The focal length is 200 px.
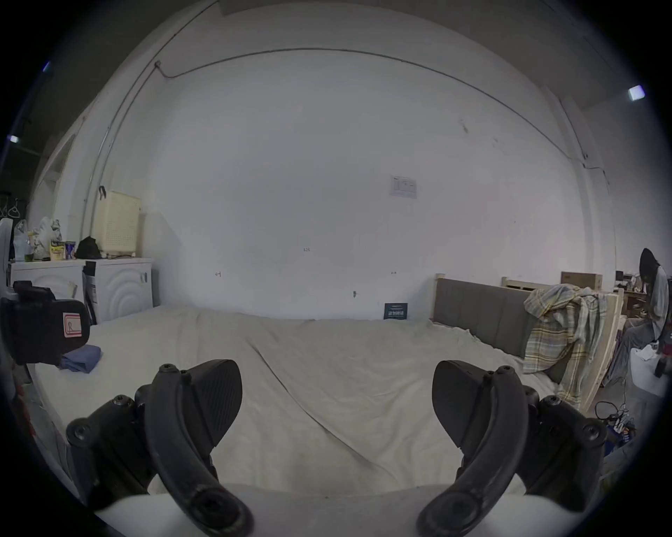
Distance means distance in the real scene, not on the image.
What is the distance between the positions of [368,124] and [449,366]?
1732mm

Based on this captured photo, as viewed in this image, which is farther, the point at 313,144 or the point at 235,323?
the point at 313,144

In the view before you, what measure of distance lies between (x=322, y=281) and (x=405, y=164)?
1093mm

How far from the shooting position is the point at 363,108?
130.2cm

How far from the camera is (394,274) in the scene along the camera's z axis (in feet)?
4.49

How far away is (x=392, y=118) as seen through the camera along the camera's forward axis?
4.345ft

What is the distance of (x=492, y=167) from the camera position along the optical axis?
1.43m

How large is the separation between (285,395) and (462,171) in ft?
6.49

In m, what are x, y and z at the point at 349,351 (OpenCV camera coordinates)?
(0.056, 0.351, 0.800)

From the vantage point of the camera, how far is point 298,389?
514 mm

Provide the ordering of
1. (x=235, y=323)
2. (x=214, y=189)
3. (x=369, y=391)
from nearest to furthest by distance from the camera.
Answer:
(x=369, y=391)
(x=235, y=323)
(x=214, y=189)

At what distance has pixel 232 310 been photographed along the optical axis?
1.29 meters

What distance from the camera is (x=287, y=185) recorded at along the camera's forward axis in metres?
1.29

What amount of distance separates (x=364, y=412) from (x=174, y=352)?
0.71 meters

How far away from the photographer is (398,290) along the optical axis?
1.37 meters

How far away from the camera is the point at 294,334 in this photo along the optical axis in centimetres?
95.7

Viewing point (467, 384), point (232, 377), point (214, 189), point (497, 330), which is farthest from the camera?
point (214, 189)

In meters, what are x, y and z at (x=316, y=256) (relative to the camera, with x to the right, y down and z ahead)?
(-0.128, -0.080, 1.324)

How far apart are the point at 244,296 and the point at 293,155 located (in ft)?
3.54

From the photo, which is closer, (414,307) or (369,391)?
(369,391)

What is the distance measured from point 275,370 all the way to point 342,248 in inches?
35.84

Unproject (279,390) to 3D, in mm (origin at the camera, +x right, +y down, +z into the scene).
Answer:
(-164, 356, 498)
